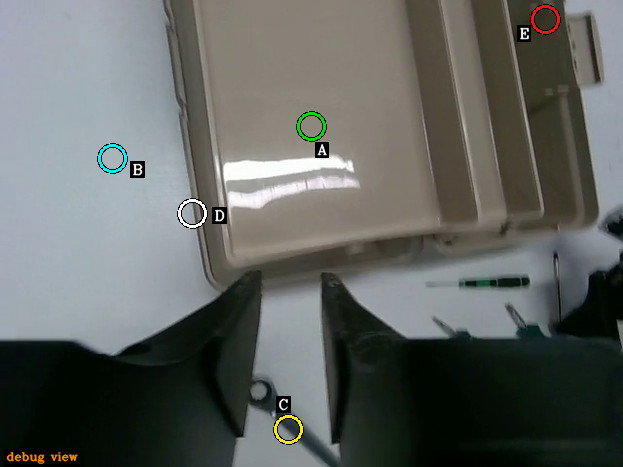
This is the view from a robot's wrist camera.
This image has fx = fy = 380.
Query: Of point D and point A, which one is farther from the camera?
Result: point D
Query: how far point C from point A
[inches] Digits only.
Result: 14.0
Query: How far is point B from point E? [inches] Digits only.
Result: 21.0
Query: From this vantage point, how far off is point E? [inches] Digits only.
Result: 17.8
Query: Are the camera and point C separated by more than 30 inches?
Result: no
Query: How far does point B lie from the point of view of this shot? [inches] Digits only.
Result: 16.7
